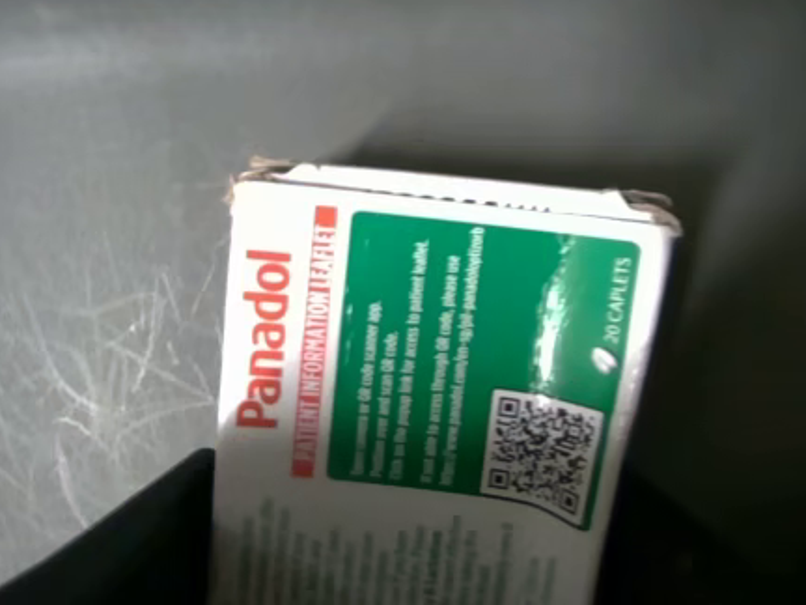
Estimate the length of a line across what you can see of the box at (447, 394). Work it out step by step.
True size ≈ 4.9 cm
Endpoints: (220, 380), (636, 407)
Size in the image = √((636 − 220)² + (407 − 380)²) = 417 px
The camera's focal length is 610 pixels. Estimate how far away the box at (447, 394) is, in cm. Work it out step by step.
Depth = focal length × true size ÷ size in the image = 610 × 4.9 ÷ 417 = 7.2 cm
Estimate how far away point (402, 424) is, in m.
0.073
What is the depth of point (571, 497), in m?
0.072
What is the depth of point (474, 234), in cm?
7.0
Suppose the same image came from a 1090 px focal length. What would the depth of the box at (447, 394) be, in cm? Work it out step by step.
Depth = focal length × true size ÷ size in the image = 1090 × 4.9 ÷ 417 = 12.8 cm
